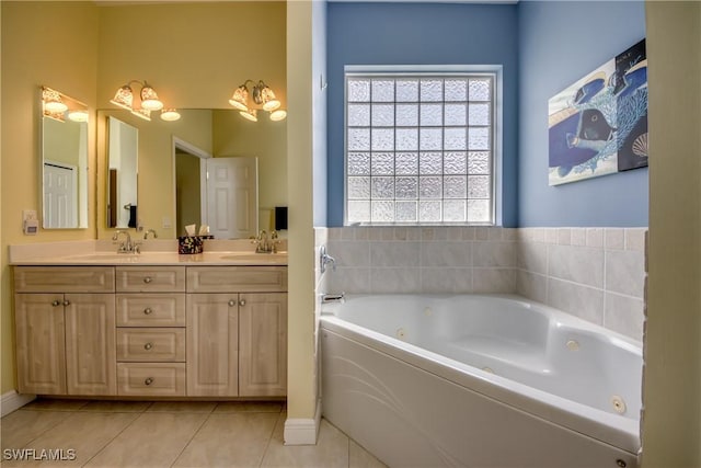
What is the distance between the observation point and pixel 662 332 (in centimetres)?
56

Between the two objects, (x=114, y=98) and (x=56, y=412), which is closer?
(x=56, y=412)

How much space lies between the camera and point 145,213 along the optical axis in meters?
2.31

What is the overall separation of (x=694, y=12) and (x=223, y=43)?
2569 mm

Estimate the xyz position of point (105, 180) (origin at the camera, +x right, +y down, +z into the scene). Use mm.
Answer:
(-1868, -410, 2295)

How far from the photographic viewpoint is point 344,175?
2.34 meters

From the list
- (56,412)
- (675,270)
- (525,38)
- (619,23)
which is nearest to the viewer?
(675,270)

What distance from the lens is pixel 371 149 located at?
2.41 m

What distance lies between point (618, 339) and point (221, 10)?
3181 mm

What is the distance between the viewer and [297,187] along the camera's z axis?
147 cm

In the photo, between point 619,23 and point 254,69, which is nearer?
point 619,23

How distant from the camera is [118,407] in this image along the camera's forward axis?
5.84 ft

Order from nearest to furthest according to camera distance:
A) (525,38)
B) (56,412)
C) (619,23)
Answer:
(619,23) < (56,412) < (525,38)

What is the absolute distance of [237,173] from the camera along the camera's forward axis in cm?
228

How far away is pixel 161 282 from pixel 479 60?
2663mm

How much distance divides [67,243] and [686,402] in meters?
2.98

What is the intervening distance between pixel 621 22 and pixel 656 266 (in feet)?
4.96

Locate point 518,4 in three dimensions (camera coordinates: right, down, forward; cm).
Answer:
(125, -171, 224)

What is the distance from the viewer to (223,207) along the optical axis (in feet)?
7.54

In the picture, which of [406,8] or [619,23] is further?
[406,8]

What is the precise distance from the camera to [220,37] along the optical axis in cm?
227

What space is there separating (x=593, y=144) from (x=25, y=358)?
3.35 meters

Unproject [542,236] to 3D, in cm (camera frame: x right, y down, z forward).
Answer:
(125, 1, 196)
